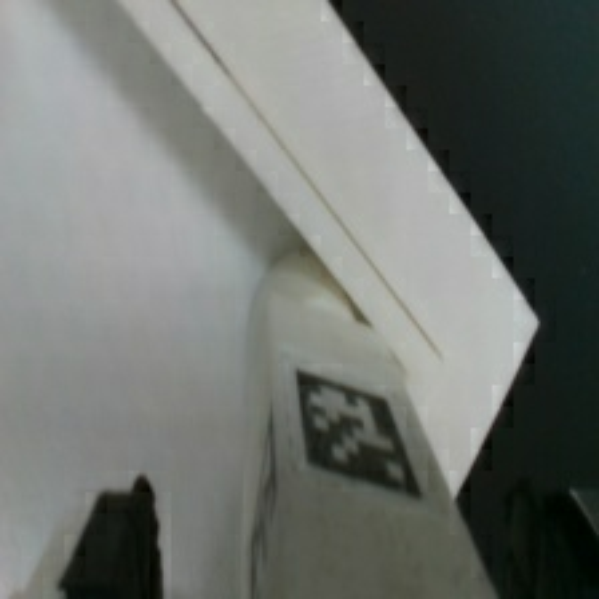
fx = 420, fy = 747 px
Q1. What's the distance to the spot at (576, 316) from the camera position (inches)? Number only.
A1. 5.9

Q2. depth from camera for the spot at (354, 506)
Give it in inches. Number only.
A2. 2.6

Q3. The spot at (180, 215) from the spot at (354, 506), distance (inches)? Number only.
A3. 3.1

Q4. How far from the spot at (28, 127) is the spot at (359, 199) (inches)? Number only.
A4. 3.6

Q5. Quick one: depth of the spot at (359, 199) (inches)? Number only.
A5. 4.1

Q6. Give me the depth of the spot at (314, 383). Give it in inches. Number only.
A6. 3.1

